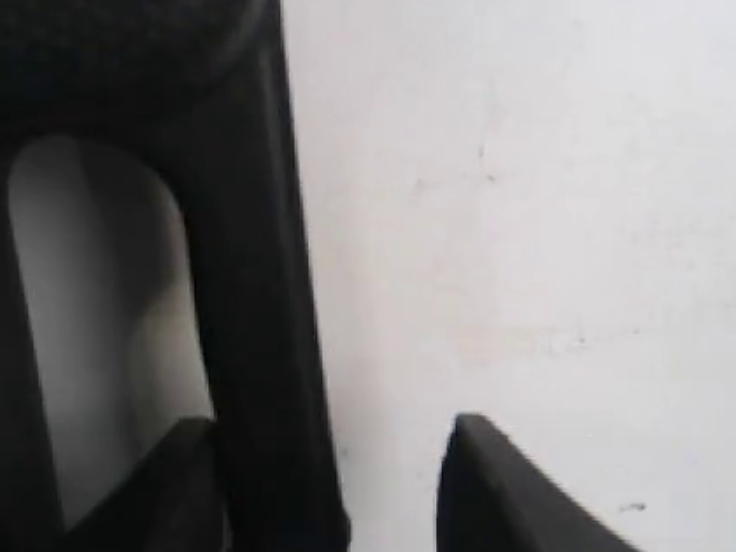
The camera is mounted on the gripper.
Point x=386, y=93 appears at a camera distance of five inches.
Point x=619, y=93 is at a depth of five inches.
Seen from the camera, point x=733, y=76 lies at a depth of five inches.
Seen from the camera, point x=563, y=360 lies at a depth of six inches.
